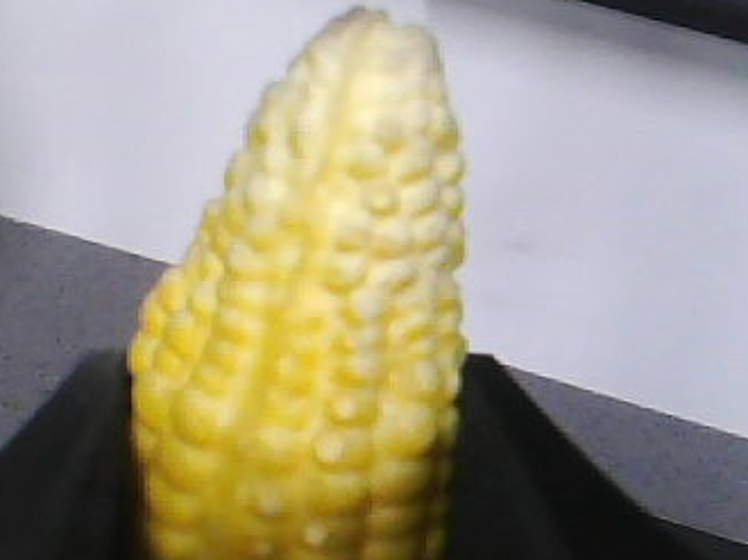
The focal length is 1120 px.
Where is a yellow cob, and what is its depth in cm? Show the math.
Location: (300, 350)
Edge pixels: (133, 367), (457, 382)
Span in the image = √((457 - 133)² + (382 - 367)²) = 324 px
True span ≈ 3.2 cm
Distance = focal length · true span / span in the image = 1120 · 3.2 / 324 = 11.1 cm
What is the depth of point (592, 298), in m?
0.774
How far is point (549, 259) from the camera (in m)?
0.766
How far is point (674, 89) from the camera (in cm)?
68.5
